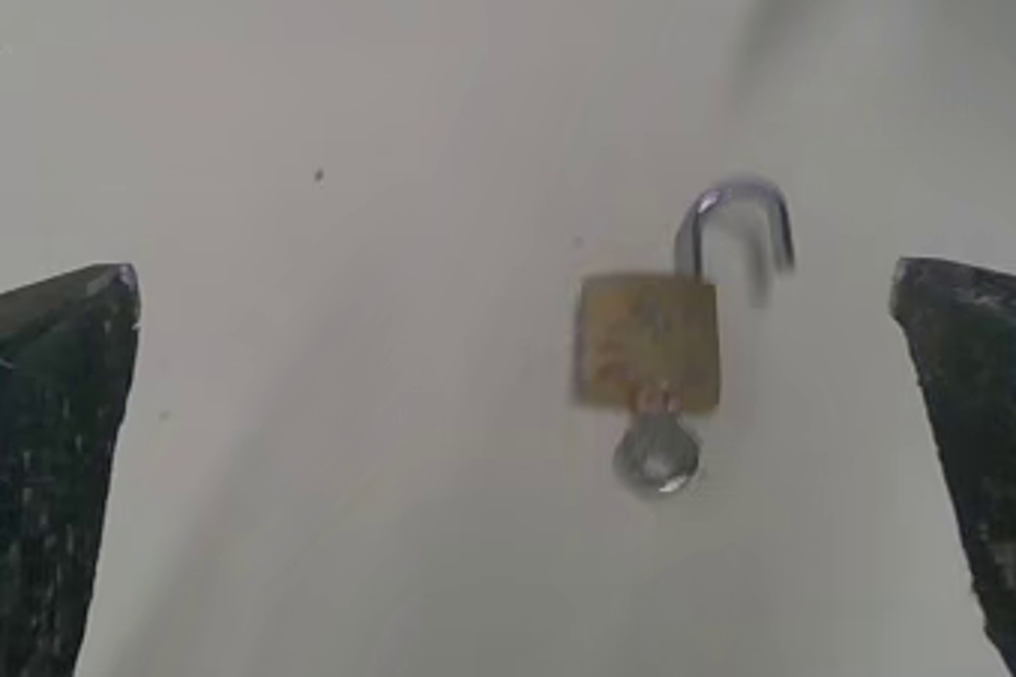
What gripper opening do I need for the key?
1.3 cm
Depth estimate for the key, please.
19.2 cm
